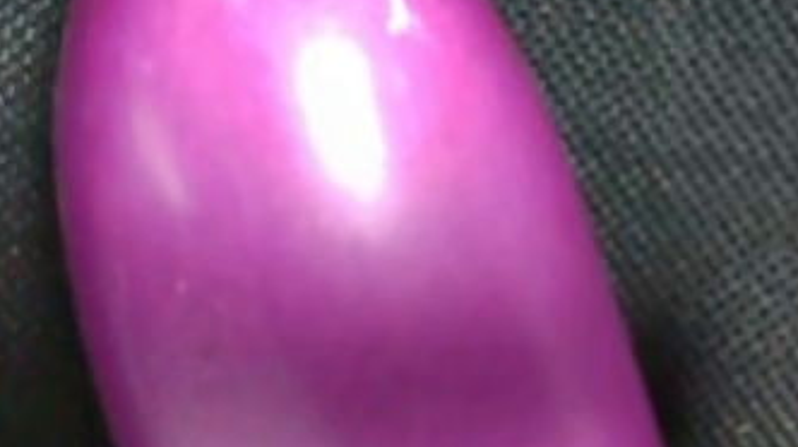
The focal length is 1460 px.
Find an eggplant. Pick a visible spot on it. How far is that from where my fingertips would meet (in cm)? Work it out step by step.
Where the fingertips would meet: at (397, 377), depth ≈ 12.0 cm
Eggplant: at (342, 251), depth ≈ 12.0 cm
Ahead = object depth - fingertip depth = 12.0 - 12.0 = 0.0 cm
Right of the fingertips ≈ -0.5 cm
Down from the fingertips ≈ -1.0 cm
Total distance = sqrt(ahead^2 + right^2 + down^2) = sqrt(0.0^2 + (-0.5)^2 + (-1.0)^2) = 1.1 cm
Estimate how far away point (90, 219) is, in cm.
12.9
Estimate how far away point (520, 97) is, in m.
0.130
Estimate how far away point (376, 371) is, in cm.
12.1
